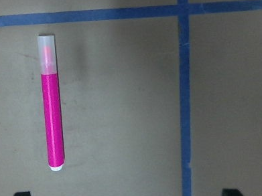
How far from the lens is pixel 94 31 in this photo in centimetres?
28.7

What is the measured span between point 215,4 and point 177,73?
0.238 feet

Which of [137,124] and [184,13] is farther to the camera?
[137,124]

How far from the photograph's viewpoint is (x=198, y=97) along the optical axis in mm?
315

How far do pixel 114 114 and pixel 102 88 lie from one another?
0.095 feet

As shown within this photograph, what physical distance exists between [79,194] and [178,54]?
17.7 centimetres

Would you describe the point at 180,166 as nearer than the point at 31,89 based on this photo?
No

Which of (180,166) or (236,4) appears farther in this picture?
(180,166)

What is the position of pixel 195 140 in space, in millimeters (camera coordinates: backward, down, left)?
(-327, 44, -65)

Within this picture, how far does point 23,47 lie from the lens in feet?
0.93

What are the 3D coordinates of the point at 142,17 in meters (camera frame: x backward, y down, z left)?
(-0.289, -0.075, -0.010)

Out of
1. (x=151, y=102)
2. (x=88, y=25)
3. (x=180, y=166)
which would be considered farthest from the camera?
(x=180, y=166)

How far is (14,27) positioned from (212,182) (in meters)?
0.26

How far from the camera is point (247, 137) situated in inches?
13.06

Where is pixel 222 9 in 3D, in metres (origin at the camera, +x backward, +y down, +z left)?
(-0.295, -0.082, -0.084)

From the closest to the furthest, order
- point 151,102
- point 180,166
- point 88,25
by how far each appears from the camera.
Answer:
point 88,25 < point 151,102 < point 180,166

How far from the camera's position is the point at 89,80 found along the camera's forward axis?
0.30 meters

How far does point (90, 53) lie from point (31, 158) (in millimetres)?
125

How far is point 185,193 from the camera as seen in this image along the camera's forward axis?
341 millimetres

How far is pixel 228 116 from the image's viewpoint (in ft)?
1.06

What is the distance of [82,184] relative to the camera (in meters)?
0.33

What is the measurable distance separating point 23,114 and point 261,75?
0.777ft

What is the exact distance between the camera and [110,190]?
0.33 metres
